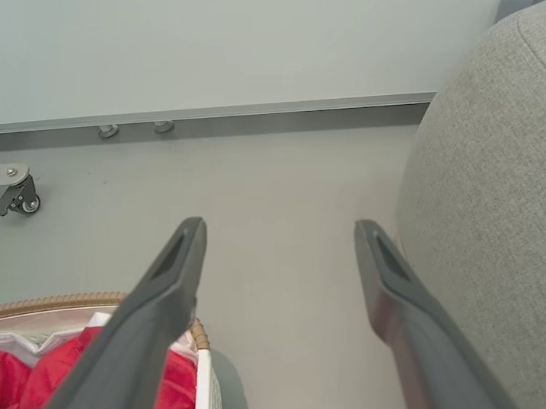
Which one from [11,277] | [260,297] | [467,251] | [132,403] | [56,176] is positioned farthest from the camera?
[56,176]

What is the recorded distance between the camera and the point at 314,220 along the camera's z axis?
0.545m

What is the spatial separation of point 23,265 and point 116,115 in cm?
28.0

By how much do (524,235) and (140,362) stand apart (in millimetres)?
190

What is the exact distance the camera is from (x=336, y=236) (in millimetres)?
525

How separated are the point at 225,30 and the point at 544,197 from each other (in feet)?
1.492

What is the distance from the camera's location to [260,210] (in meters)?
0.567

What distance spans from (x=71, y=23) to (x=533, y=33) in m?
0.544

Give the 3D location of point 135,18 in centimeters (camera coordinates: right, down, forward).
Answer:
(-18.9, -25.6, 50.2)

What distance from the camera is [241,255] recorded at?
0.522 metres

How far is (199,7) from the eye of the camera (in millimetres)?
489

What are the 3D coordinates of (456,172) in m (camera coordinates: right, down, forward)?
(0.119, -0.020, 0.245)

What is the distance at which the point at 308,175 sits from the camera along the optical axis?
60.0 centimetres

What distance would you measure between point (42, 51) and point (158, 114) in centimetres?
19.0

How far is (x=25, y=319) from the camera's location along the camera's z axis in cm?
34.6

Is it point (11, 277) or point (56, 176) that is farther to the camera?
point (56, 176)

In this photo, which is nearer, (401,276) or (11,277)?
(401,276)

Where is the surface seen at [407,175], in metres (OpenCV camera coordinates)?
(0.128, -0.028, 0.358)

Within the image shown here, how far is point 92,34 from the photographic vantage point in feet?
1.706

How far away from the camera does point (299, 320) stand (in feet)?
1.496

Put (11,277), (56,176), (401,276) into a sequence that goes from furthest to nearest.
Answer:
(56,176) → (11,277) → (401,276)

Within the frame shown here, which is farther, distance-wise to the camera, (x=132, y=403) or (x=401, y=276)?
(x=401, y=276)

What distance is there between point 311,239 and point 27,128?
0.550m
